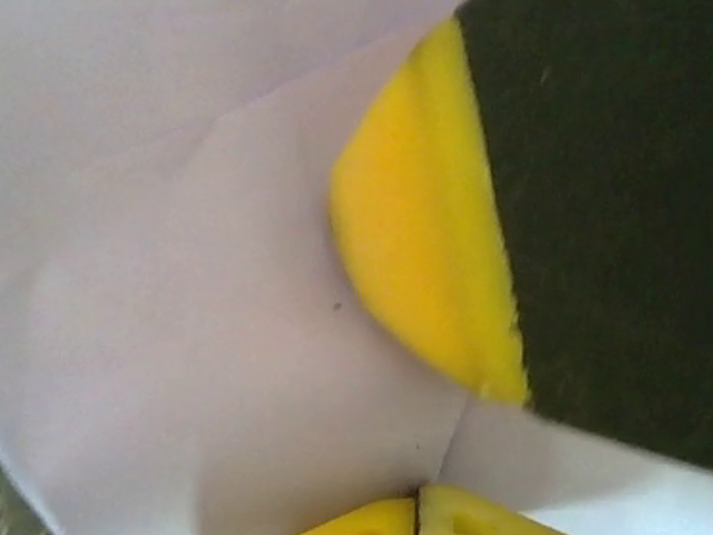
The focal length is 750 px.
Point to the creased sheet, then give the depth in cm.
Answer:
[144, 174], 10.0 cm

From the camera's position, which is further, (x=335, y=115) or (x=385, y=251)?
(x=335, y=115)

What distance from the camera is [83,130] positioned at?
99 mm

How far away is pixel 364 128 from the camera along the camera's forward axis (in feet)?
0.25

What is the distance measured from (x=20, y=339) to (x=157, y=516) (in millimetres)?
27

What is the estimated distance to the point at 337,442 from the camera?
0.10 m

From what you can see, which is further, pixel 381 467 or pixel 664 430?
pixel 381 467

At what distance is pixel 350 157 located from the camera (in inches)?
3.24

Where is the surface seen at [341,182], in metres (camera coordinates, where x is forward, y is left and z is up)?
(0.087, 0.002, 0.010)

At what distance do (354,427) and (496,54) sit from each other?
55mm

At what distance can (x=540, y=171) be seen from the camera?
0.06 metres

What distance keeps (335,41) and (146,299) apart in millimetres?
45

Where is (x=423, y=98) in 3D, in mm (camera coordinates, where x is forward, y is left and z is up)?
(65, -6, 15)

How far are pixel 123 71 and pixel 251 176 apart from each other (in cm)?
2.2

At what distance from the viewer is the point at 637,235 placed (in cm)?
5.7

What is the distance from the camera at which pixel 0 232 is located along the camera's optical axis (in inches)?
3.72

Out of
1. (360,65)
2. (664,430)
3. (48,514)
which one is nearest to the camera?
(664,430)

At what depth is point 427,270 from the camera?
70 millimetres
